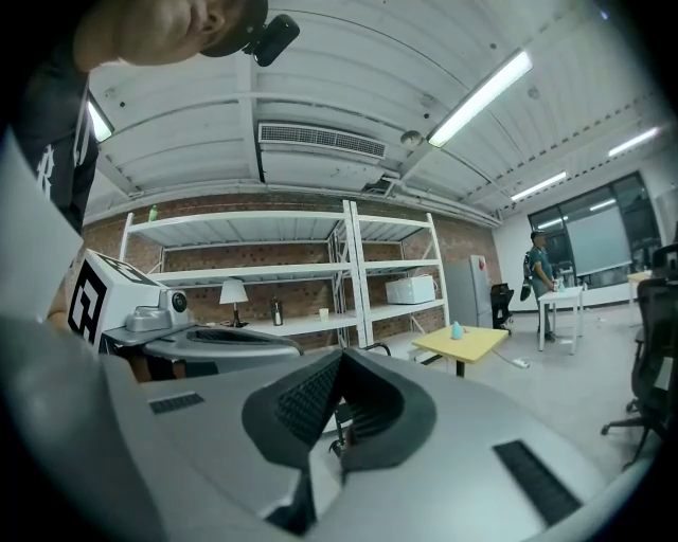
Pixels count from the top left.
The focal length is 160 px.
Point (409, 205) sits 2.44 meters from the camera.
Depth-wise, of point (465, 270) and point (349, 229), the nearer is point (349, 229).
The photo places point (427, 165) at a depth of 1.98 meters.
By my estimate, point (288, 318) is 1.54 meters from the camera.
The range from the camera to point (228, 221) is 1.12 meters.
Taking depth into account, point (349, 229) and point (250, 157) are 1.33 meters apart.
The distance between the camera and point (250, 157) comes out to 1.34 meters.
